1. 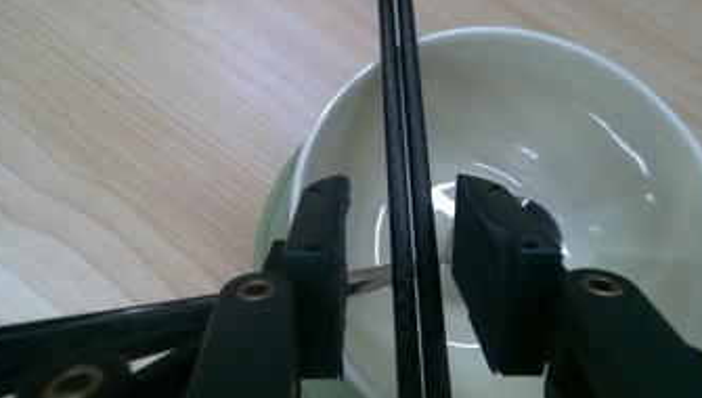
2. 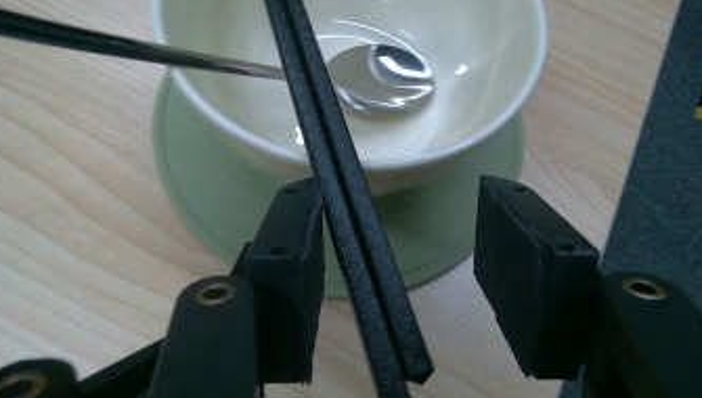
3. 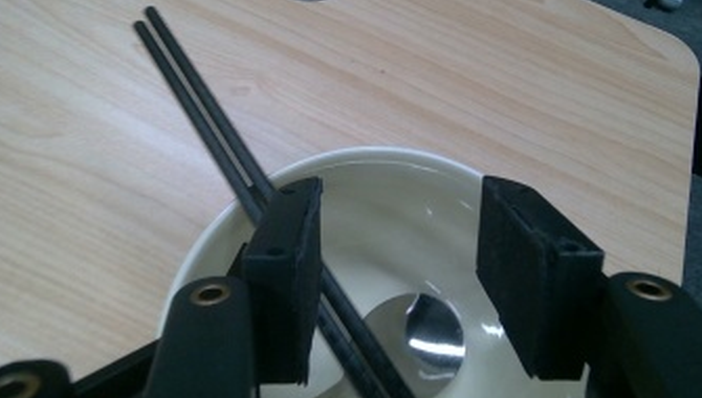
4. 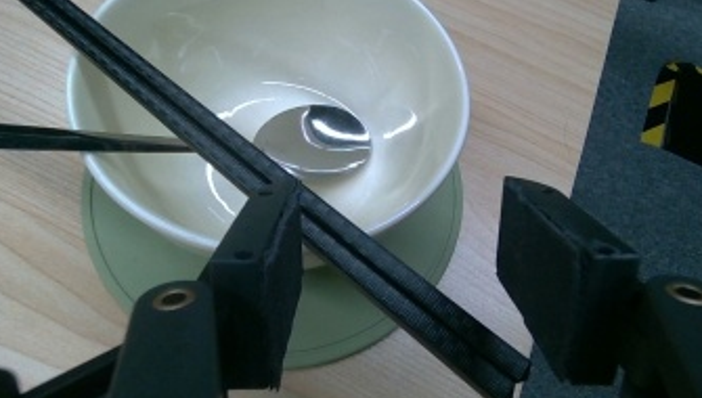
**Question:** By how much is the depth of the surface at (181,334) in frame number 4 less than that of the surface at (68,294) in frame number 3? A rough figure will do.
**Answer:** 12 centimeters

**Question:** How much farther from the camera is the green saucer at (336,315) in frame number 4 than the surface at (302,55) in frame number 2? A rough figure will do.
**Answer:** 5 centimeters

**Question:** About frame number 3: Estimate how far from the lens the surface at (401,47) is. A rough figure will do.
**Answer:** 26 centimeters

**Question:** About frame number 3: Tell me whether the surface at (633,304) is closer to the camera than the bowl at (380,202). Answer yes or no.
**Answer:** Yes

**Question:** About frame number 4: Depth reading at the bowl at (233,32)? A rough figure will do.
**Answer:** 18 centimeters

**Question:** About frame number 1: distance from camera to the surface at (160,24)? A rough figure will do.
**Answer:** 22 centimeters

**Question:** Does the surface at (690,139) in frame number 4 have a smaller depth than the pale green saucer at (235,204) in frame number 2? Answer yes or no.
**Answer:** No

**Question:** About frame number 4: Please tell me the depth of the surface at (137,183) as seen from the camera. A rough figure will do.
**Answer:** 14 centimeters

